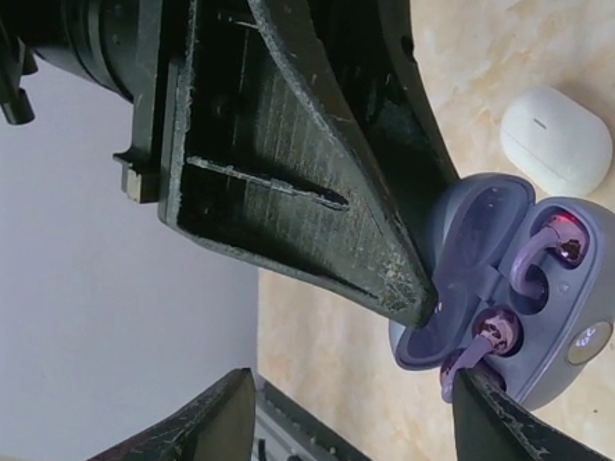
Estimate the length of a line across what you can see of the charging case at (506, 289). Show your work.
Real span ~ 5.1 cm
Edge pixels: (432, 261), (612, 329)
Span in the image = sqrt((612 - 432)**2 + (329 - 261)**2) = 192 px
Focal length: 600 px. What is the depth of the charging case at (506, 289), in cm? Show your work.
Depth = focal length * real span / span in the image = 600 * 5.1 / 192 = 15.9 cm
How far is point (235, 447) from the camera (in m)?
0.122
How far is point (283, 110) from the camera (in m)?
0.163
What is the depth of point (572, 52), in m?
0.288
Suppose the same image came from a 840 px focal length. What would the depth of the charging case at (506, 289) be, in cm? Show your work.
Depth = focal length * real span / span in the image = 840 * 5.1 / 192 = 22.3 cm
